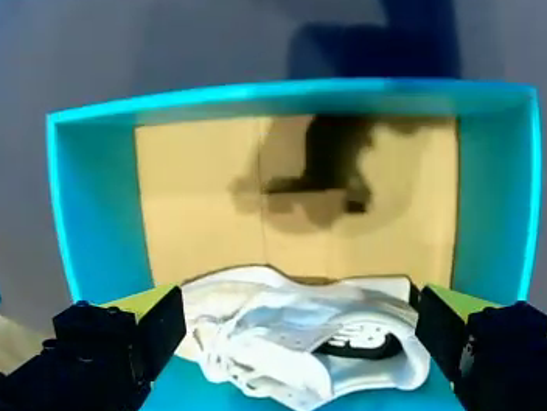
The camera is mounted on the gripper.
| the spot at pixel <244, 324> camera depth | 0.285 metres |
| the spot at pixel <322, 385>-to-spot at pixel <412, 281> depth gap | 0.099 metres |
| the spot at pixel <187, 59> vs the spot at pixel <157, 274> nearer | The spot at pixel <187, 59> |
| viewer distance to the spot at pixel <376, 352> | 0.308 metres |
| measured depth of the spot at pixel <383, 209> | 0.329 metres |
